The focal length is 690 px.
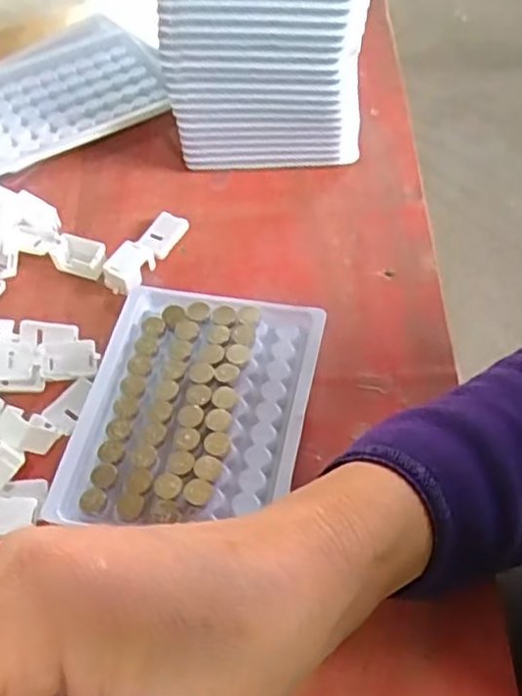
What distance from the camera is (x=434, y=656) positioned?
244 millimetres

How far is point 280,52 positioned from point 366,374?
0.161 metres

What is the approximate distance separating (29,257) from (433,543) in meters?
0.264

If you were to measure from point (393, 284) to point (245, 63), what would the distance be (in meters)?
0.130

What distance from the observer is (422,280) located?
1.169 ft

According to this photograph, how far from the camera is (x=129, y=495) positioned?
28.1 centimetres

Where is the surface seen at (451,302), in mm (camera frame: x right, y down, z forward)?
(282, -65, 1031)

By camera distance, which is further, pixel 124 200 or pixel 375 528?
pixel 124 200

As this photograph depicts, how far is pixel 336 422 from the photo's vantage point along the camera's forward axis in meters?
0.308

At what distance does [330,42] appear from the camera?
0.345 meters

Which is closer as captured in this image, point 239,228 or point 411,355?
point 411,355

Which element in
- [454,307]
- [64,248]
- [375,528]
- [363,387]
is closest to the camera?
[375,528]

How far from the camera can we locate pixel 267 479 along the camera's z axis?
0.946 feet

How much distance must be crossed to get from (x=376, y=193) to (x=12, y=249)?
19.6 cm

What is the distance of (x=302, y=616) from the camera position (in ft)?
0.518

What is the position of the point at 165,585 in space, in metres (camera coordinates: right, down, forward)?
(-0.020, 0.049, 0.138)

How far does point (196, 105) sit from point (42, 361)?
6.33 inches

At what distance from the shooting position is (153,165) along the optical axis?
0.425m

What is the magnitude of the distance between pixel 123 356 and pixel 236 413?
0.063m

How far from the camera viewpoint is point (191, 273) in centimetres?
36.9

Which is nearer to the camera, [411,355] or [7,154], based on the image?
[411,355]

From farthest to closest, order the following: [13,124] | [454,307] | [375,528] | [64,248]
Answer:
[454,307], [13,124], [64,248], [375,528]

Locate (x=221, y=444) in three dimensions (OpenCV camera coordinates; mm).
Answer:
(-17, 42, 293)
